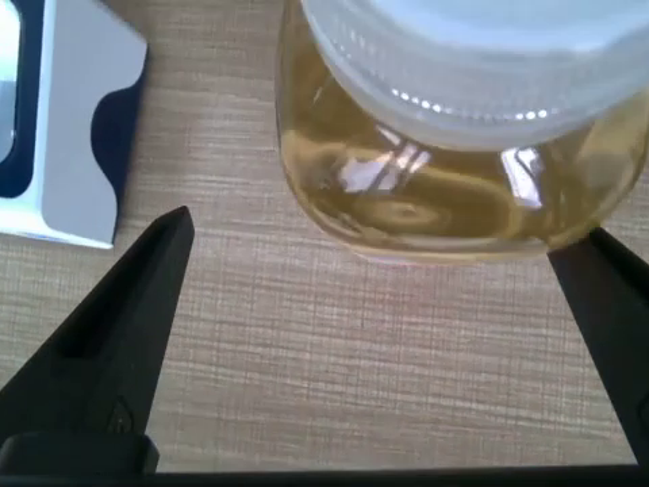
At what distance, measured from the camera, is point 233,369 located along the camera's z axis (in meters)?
0.203

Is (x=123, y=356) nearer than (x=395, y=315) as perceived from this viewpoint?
Yes

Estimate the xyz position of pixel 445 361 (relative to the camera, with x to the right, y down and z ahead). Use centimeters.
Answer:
(5.2, 5.1, 18.8)

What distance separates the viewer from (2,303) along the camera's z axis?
225mm

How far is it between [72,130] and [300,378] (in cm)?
14.3

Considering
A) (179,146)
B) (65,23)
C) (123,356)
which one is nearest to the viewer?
(123,356)

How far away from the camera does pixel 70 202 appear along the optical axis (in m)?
0.187

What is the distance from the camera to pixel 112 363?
0.076 metres

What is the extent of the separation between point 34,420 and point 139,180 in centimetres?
17.3

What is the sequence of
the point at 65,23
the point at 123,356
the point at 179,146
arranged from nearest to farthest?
the point at 123,356
the point at 65,23
the point at 179,146

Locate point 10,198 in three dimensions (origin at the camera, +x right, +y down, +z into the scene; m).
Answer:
(-0.119, -0.017, 0.167)

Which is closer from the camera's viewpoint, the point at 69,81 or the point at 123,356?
the point at 123,356

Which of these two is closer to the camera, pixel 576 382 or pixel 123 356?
pixel 123 356

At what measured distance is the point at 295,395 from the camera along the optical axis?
7.76 inches

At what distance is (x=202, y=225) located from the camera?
21.2 centimetres

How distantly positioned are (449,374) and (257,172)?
0.126 metres

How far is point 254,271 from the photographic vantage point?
0.206 meters

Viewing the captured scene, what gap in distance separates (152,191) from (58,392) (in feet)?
0.536

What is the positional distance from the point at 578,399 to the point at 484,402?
0.037m

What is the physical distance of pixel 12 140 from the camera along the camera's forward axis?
0.169 m

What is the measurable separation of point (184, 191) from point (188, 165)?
1.3 centimetres

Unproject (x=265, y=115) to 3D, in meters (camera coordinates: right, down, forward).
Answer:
(-0.028, -0.062, 0.213)

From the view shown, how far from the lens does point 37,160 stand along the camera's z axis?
16.9 centimetres
